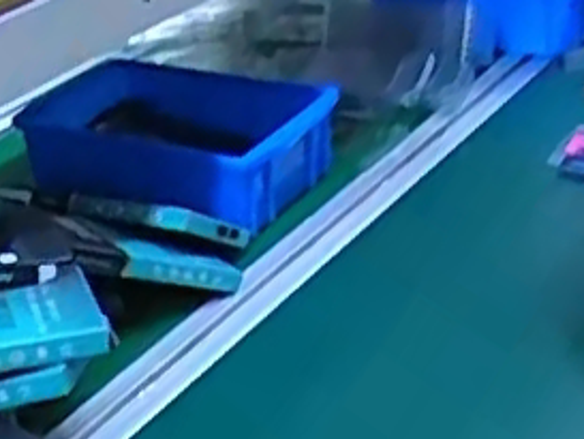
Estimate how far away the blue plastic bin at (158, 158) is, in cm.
83.5
